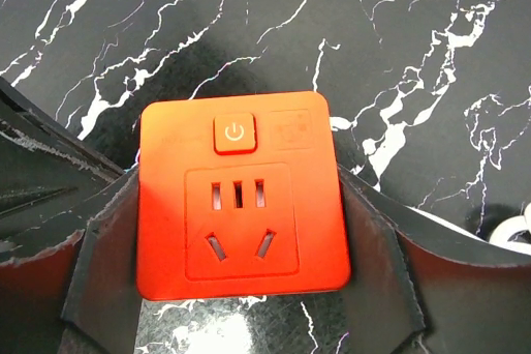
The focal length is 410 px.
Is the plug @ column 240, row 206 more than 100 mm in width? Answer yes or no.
no

